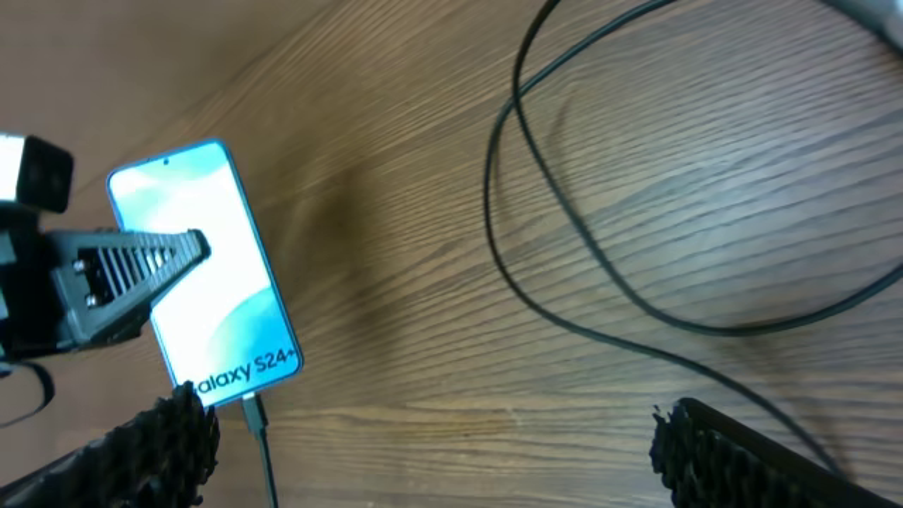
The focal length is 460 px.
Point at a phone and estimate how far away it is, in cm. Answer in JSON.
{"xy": [223, 330], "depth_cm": 27.8}
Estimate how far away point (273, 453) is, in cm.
46.7
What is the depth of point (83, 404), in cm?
71.2
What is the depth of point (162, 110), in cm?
56.7
